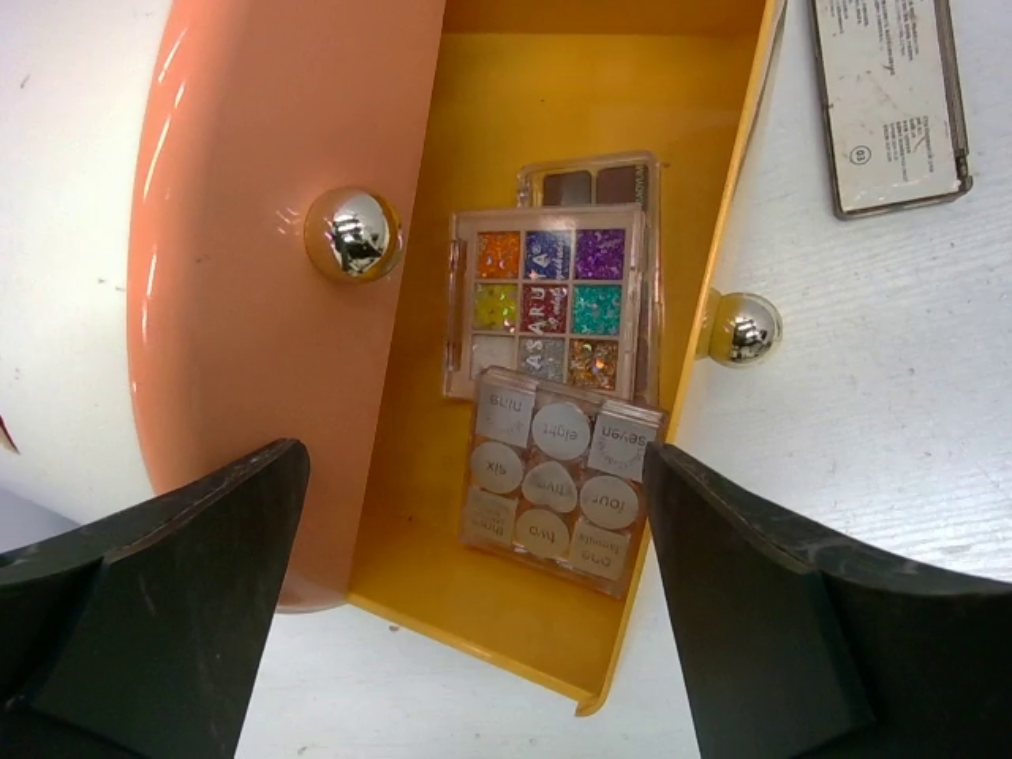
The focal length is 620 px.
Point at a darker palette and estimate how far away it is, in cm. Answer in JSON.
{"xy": [589, 177], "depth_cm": 22.4}
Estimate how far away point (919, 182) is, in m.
0.271
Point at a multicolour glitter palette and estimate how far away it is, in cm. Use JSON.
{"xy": [546, 302], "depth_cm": 22.3}
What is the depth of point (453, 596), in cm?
20.0
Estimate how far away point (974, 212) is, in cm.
27.3
